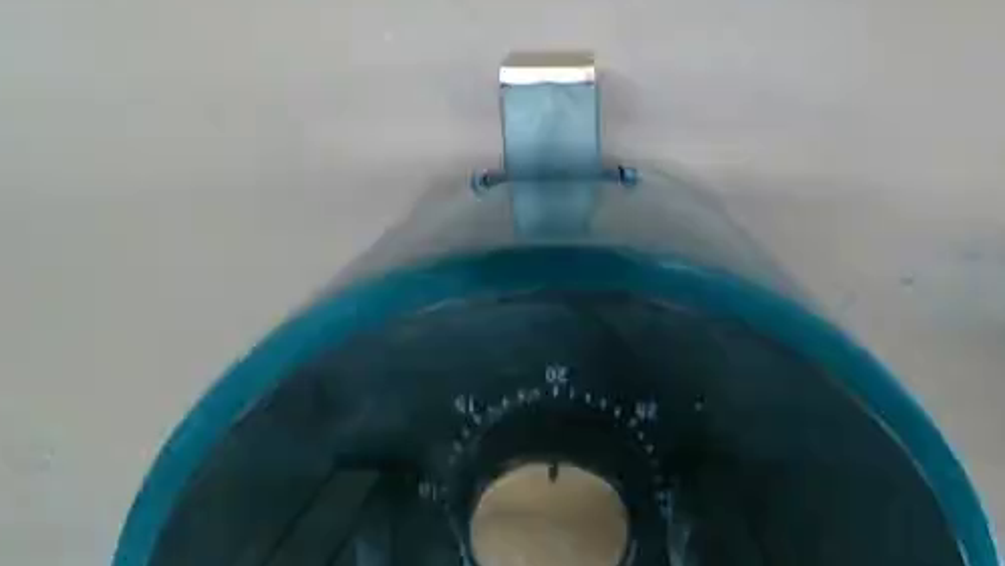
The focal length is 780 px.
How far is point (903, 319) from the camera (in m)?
0.432
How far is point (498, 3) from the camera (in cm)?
40.5
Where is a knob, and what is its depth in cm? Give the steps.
Position in the image: (548, 532)
Edges: (470, 531), (629, 531)
Apparent span = 629 - 470 = 159 px
Real span ≈ 3.1 cm
Depth = focal length · real span / apparent span = 780 · 3.1 / 159 = 15.2 cm
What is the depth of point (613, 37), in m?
0.408
